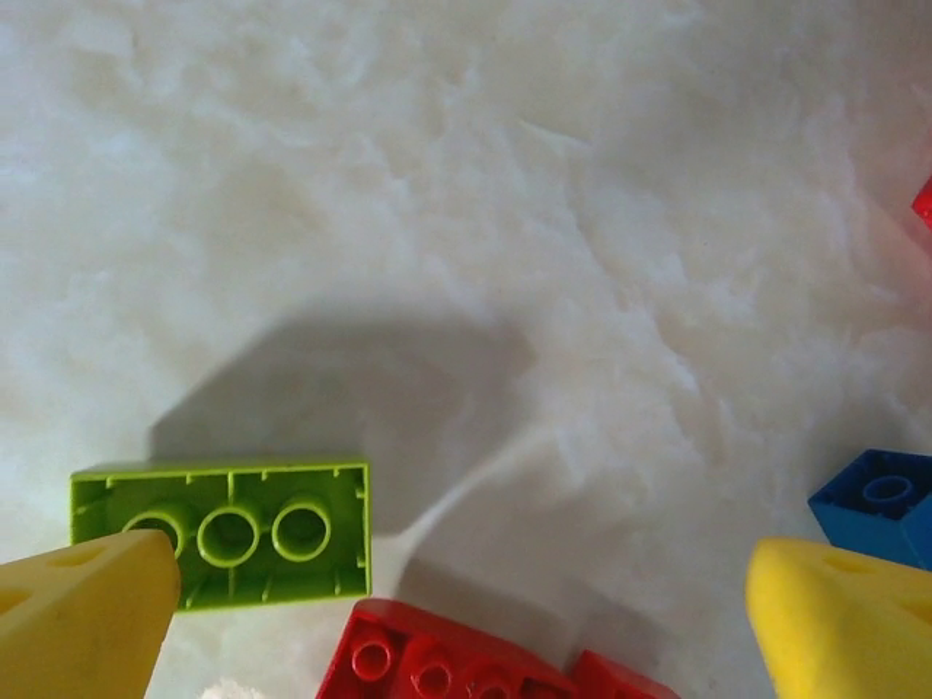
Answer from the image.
The estimated depth of the small blue plastic brick near (871, 510) from the camera is 174 millimeters.
Measured from the fingertips, the lime green lego near (264, 532) is 62 millimeters away.
The lateral shift required before the jaws line up with the small blue plastic brick near (871, 510) is 126 millimeters to the right.
